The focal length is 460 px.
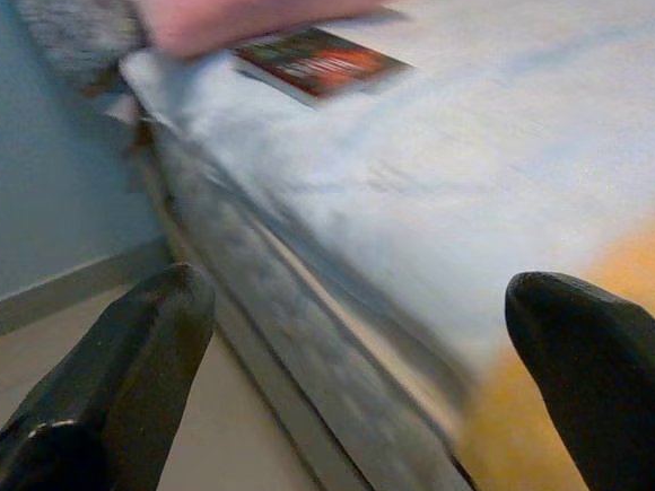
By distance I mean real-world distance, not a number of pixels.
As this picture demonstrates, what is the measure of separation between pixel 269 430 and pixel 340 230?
2.050ft

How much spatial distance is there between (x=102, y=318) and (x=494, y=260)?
0.737 ft

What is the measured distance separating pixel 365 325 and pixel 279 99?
0.286m

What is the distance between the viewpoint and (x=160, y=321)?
0.075 metres

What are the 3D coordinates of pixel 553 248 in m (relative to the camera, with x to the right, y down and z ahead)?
(0.124, 0.002, 0.250)

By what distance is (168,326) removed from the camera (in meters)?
0.077

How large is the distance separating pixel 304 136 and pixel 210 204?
194 mm

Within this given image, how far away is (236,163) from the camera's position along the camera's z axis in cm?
43.7

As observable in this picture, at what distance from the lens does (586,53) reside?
47.1 centimetres

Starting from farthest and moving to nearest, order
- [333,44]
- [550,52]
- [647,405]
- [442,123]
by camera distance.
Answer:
[333,44], [550,52], [442,123], [647,405]

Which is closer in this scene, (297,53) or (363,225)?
(363,225)

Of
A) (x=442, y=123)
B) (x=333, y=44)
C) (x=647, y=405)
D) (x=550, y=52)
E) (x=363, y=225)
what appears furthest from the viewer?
(x=333, y=44)

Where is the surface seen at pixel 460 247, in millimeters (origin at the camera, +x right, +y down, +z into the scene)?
(79, 2, 271)

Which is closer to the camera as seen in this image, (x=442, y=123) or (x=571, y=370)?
(x=571, y=370)

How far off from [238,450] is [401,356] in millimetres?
654

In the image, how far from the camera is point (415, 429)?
26.3 cm

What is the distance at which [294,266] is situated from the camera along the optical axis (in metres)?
0.361

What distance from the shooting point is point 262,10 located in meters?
0.626

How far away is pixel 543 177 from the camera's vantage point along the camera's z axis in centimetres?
29.9

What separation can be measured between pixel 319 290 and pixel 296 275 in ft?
0.119

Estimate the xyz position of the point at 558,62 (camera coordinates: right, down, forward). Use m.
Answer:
(0.235, -0.186, 0.460)

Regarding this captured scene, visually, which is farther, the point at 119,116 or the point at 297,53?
the point at 119,116

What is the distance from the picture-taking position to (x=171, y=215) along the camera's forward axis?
920 millimetres
